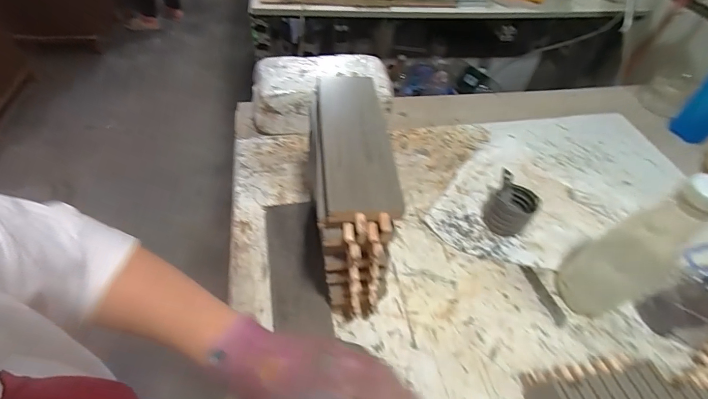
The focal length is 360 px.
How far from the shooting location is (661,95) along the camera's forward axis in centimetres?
79.1

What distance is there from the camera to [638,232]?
1.282 ft

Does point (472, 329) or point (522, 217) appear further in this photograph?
point (522, 217)

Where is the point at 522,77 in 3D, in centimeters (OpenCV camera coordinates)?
(69.9, -50.7, 148.5)

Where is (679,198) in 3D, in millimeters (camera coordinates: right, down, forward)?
(316, -1, 348)

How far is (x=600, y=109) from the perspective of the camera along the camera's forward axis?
2.767ft

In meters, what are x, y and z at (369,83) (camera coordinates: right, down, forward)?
(0.019, -0.140, 0.433)

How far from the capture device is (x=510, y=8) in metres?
1.228

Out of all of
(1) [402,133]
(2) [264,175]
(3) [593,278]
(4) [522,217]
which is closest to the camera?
(3) [593,278]

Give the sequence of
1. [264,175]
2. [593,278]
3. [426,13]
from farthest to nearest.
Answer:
[426,13] > [264,175] > [593,278]

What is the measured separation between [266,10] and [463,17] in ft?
2.313

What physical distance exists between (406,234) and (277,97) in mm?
323

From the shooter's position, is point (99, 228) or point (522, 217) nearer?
point (99, 228)

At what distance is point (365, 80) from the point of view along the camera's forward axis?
0.435m

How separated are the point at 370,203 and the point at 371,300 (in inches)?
5.72

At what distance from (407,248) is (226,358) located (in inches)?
12.14

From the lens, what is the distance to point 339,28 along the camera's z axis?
1.308m

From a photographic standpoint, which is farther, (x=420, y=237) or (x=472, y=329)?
(x=420, y=237)

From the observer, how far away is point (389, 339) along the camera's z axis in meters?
0.445

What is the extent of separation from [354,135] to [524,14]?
117.8 centimetres

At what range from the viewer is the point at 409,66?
5.607 feet

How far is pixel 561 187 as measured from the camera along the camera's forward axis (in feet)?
2.061

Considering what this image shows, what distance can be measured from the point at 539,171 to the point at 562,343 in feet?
1.020
